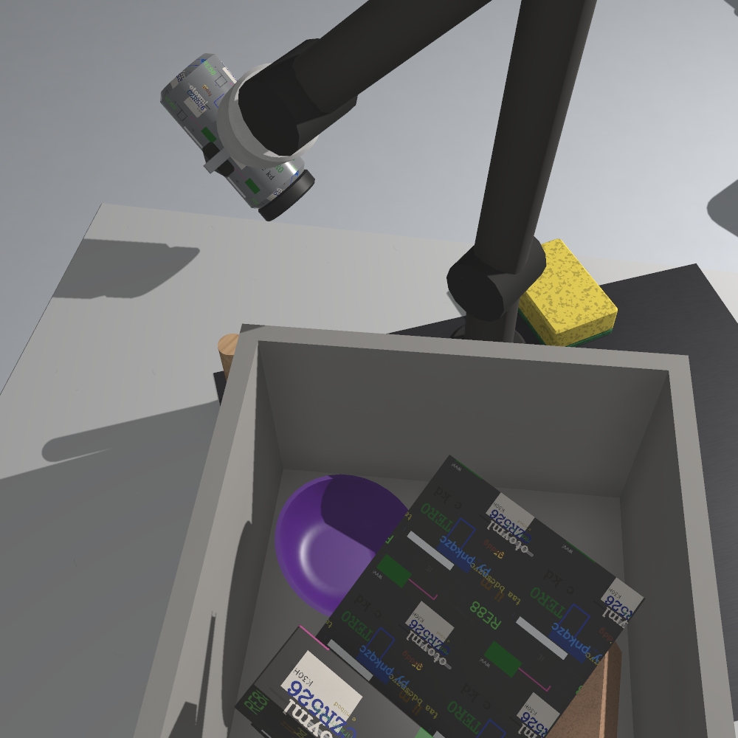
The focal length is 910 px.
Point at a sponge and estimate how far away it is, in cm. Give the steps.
Location: (566, 302)
Opposite edges: (529, 327), (590, 276)
Size in pixels = √((590 − 529)² + (327 − 276)²) = 80 px
Real size ≈ 7.3 cm
Depth = focal length × real size ÷ size in pixels = 910 × 7.3 ÷ 80 = 83.0 cm
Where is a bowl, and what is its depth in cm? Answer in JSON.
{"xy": [333, 536], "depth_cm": 63.1}
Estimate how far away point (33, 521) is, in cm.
72.9
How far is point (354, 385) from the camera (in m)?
0.645
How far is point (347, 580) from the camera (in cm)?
61.6
